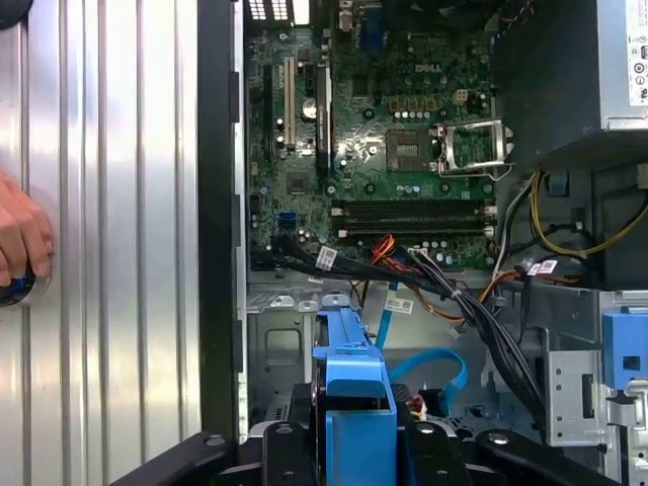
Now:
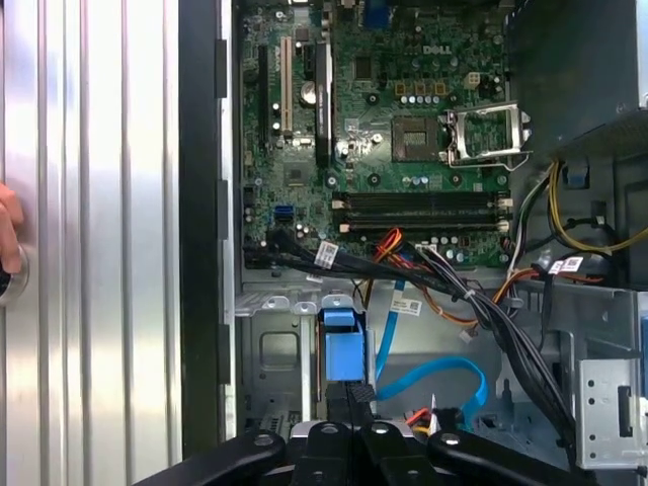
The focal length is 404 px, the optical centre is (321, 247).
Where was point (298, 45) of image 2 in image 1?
[300, 64]
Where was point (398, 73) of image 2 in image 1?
[392, 90]
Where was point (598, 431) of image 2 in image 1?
[565, 414]
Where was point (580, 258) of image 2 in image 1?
[555, 261]
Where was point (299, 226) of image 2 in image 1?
[301, 231]
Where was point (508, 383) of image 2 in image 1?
[492, 374]
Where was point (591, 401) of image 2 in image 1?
[559, 387]
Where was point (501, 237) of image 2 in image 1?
[487, 241]
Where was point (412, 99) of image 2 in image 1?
[405, 114]
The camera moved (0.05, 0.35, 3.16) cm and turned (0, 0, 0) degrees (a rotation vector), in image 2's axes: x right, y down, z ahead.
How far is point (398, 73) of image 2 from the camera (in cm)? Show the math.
Same point in image 1: (392, 90)
Lens distortion: small
Corrected for the turn = (392, 90) rotated by (0, 0, 0) degrees = (392, 90)
Shift in y = 90 − 73 = 17 px
Pixels from centre = 90 − 247 = -157 px
Depth = (focal length × move down − pixels from centre × move ahead) / shift = (404 × 0.35 − (-157) × 3.16) / 17 = (141.4 − (-496.12)) / 17 = 637.52 / 17 = 37.5 cm
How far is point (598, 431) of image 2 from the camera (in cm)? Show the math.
Same point in image 1: (565, 414)
Lens distortion: small
Corrected for the turn = (565, 414) rotated by (0, 0, 0) degrees = (565, 414)
Shift in x = 565 − 598 = -33 px
Pixels from centre = 565 − 321 = 244 px
Depth = (focal length × move right − pixels from centre × move ahead) / shift = (404 × 0.05 − 244 × 3.16) / (-33) = (20.2 − 771.04) / (-33) = -750.84 / (-33) = 22.8 cm
